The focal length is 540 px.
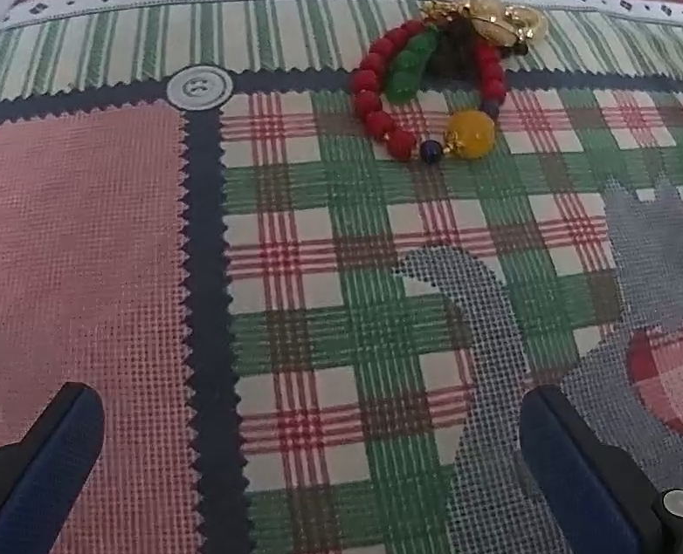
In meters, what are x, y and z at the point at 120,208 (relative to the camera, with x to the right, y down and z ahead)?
(-0.066, -0.020, 0.152)

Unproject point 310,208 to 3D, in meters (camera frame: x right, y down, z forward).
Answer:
(-0.009, -0.020, 0.160)

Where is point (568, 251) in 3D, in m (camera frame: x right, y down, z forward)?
(0.074, -0.007, 0.164)

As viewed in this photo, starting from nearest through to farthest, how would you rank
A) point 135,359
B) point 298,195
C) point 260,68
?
point 135,359, point 298,195, point 260,68

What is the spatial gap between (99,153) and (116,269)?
43mm

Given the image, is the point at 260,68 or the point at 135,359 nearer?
the point at 135,359

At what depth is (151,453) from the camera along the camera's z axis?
12.4cm

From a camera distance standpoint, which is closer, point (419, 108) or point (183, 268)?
point (183, 268)

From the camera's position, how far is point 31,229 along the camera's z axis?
0.145 m

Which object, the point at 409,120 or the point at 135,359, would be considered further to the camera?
the point at 409,120

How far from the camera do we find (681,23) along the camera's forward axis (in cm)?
23.7

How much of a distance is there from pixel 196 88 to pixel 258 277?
0.247 ft

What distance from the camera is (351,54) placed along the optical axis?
19.0 cm

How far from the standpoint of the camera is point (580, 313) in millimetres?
155

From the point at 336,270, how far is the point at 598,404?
8.7 cm

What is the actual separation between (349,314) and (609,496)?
0.088 m

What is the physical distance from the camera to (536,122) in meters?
0.186

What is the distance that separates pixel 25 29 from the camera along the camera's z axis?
0.180 metres

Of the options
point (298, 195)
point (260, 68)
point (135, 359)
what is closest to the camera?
point (135, 359)

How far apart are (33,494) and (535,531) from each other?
0.383 feet

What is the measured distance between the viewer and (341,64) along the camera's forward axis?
0.187 metres

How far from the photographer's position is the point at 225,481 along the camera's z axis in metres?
0.124

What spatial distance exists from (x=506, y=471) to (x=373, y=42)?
0.158 meters
